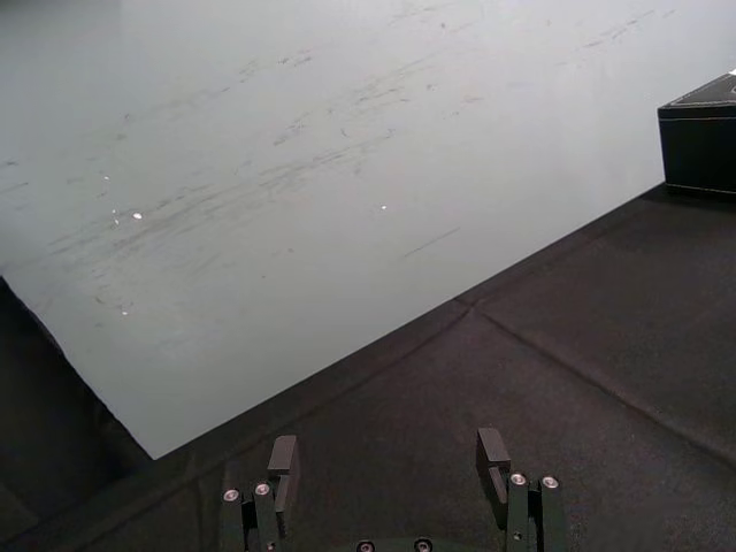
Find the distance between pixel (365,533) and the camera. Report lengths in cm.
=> 34.0
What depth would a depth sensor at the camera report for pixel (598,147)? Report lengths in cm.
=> 78.0
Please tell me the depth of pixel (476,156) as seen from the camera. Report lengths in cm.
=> 71.1
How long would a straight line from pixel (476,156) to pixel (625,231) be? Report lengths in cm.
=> 25.1
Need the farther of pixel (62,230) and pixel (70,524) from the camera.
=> pixel (62,230)
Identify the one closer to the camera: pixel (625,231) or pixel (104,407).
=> pixel (625,231)
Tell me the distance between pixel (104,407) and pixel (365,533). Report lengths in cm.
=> 50.0
